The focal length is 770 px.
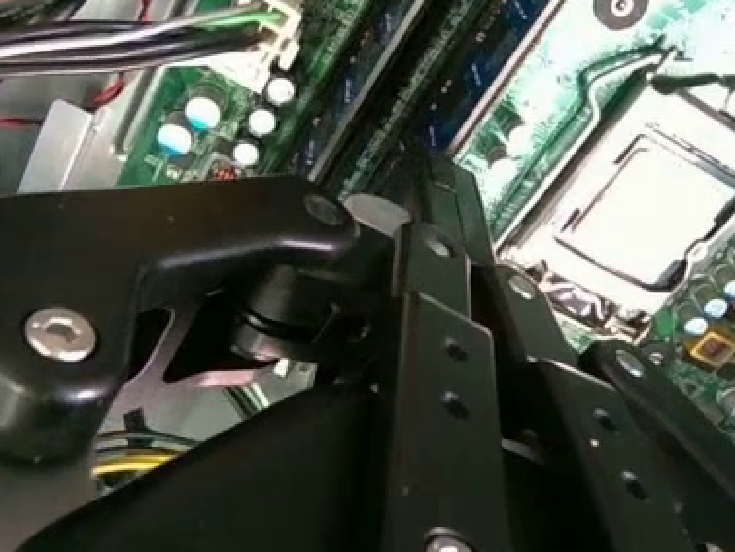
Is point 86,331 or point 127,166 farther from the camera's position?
point 127,166

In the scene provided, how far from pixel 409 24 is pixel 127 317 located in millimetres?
98

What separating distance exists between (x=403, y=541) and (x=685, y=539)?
0.035 meters

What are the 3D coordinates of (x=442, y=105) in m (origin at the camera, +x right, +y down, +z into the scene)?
(0.017, -0.039, 0.174)

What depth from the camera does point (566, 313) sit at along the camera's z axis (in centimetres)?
21.0

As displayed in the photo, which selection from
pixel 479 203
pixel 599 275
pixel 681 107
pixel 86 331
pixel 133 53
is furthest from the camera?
pixel 599 275

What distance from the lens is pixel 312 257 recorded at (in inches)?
4.35

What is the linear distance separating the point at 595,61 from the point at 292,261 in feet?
0.328

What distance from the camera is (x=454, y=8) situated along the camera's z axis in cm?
16.1

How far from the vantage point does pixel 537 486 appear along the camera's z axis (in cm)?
8.9

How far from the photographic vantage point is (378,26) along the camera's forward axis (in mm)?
153

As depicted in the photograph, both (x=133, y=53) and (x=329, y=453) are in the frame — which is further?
(x=133, y=53)

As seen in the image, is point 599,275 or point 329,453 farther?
point 599,275

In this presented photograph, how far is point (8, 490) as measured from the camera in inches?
2.72

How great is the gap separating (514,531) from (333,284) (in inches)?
1.75

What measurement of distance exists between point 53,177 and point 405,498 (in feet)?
0.513

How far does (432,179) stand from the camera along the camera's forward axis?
0.489 ft

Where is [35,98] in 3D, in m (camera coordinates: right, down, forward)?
(-0.083, -0.045, 0.192)

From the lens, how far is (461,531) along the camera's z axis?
0.069 metres

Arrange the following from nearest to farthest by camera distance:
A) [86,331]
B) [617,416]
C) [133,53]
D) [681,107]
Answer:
[86,331]
[617,416]
[133,53]
[681,107]

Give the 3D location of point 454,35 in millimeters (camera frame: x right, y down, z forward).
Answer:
(19, -52, 165)

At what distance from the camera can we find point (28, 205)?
86mm

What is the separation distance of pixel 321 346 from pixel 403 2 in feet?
0.230
